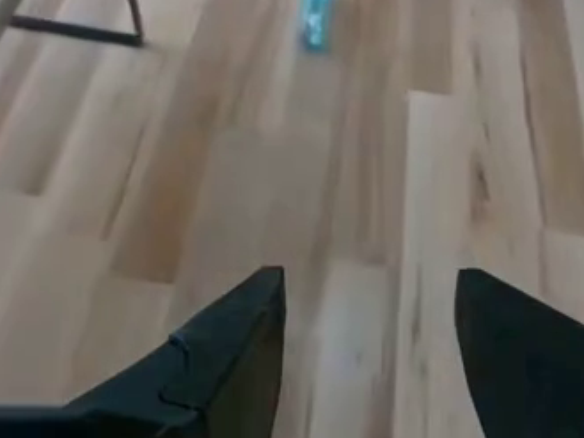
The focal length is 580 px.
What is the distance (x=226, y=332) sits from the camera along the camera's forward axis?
0.254ft

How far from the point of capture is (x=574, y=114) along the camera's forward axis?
0.41 meters

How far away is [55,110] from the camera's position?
0.39 meters

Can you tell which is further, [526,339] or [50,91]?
[50,91]

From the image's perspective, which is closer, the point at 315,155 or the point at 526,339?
the point at 526,339

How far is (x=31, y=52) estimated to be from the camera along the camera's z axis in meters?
0.41

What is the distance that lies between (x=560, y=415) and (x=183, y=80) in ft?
1.22

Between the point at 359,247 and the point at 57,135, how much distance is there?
20.7 centimetres

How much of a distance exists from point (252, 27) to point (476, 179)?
20.1 cm

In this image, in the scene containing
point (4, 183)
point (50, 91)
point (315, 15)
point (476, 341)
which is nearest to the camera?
point (476, 341)

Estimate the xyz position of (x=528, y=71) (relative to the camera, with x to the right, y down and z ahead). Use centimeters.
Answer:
(18.2, -11.4, 42.9)

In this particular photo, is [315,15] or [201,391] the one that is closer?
[201,391]

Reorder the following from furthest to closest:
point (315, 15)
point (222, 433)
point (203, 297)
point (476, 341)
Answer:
point (315, 15) → point (203, 297) → point (476, 341) → point (222, 433)

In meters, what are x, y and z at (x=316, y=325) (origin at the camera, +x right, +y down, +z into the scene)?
(0.014, 0.060, 0.329)

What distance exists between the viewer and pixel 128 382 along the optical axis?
6.5 centimetres

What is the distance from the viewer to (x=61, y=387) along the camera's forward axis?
307 millimetres

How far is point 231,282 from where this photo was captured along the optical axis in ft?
1.11

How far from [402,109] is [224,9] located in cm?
15.8

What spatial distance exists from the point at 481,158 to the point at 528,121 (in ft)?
0.17

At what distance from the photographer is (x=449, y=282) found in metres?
0.34

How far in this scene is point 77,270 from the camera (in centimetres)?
33.7

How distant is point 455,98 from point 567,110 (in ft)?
0.28

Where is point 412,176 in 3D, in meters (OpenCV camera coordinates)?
(0.081, -0.029, 0.379)
